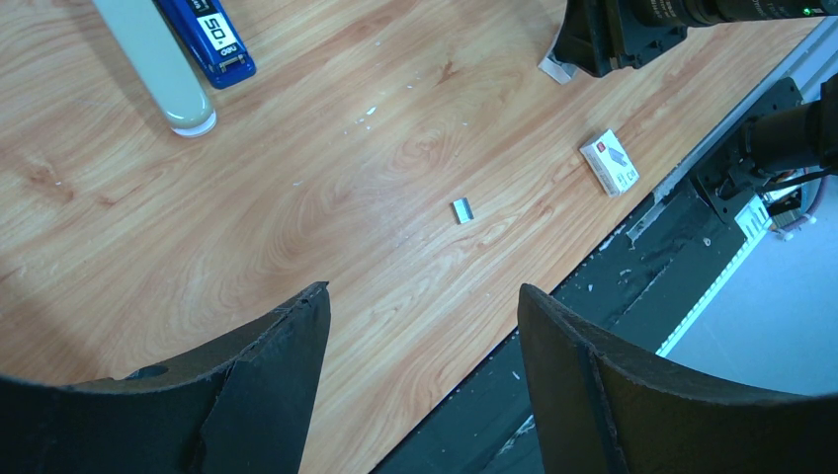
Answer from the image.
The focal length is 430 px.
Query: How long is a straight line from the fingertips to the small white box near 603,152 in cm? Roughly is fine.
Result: It measures 29 cm.
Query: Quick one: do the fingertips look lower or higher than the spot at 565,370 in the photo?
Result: The fingertips are higher in the photo.
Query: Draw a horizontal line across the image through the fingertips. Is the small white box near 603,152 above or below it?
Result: In the image, the small white box near 603,152 is above the fingertips.
